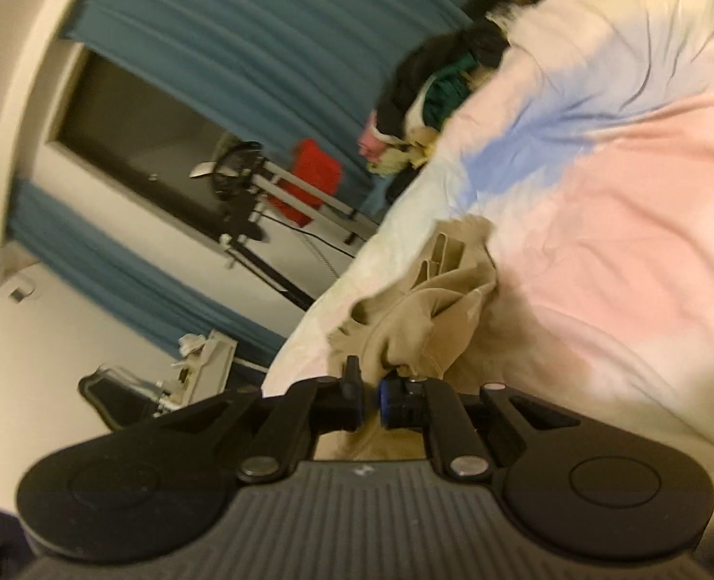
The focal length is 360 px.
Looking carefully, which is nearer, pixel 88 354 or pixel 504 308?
pixel 504 308

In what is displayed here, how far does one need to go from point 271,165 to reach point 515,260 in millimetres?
1158

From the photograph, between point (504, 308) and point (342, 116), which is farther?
point (342, 116)

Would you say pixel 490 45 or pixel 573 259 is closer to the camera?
pixel 573 259

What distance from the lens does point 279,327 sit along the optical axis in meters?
2.227

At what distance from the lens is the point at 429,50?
3.407ft

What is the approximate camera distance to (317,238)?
1.901m

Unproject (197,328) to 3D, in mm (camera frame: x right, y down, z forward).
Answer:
(-996, 243, 2062)

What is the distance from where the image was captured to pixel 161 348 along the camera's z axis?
2077 mm

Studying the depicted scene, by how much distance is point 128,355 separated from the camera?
6.125ft

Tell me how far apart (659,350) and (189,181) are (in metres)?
2.143

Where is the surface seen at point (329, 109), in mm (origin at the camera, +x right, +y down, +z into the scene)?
(-132, -829, 1488)

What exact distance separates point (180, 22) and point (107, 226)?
1.257 metres

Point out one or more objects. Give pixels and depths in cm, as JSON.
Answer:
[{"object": "bedspread", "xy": [600, 210], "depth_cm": 26.1}]

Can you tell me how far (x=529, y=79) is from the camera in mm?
444

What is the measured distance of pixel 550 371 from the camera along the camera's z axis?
246mm

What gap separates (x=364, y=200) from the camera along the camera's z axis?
1.627 m

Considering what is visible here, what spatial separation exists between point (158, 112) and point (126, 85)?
11.44 inches
